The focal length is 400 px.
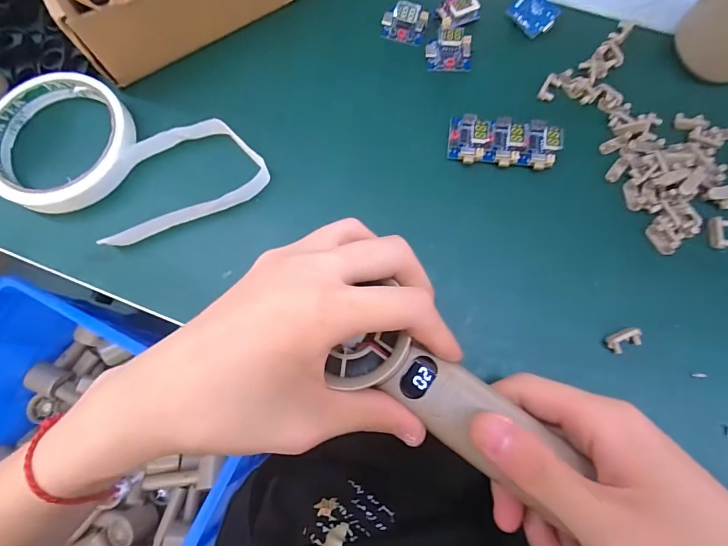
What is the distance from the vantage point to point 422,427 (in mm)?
186

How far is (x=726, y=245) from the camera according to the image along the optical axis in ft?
0.77

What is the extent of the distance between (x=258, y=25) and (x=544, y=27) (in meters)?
0.20

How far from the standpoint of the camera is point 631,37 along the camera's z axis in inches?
10.73

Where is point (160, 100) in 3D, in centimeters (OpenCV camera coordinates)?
(-14.1, -12.0, 28.1)

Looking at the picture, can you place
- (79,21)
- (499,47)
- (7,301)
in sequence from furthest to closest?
(7,301) > (499,47) > (79,21)

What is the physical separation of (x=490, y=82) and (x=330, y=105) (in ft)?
0.36

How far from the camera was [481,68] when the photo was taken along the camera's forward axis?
0.28 m

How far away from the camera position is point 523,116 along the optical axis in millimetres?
267

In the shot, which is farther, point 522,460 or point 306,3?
point 306,3

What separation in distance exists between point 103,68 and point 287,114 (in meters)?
0.12

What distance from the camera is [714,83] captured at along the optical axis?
0.857ft

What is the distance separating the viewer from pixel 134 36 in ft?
0.81

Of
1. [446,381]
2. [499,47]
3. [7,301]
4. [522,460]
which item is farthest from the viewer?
[7,301]

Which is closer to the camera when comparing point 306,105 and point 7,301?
point 306,105

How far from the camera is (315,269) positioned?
166 mm

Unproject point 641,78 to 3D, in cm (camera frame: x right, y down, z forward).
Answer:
(18.0, -12.6, 26.3)

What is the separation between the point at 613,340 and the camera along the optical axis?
0.736 feet

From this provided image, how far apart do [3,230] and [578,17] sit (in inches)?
15.97

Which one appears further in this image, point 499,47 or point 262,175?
point 499,47

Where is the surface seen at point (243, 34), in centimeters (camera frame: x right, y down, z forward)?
(-8.4, -16.7, 28.3)

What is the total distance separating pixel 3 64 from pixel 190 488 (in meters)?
0.71

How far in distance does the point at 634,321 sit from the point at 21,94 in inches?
16.22
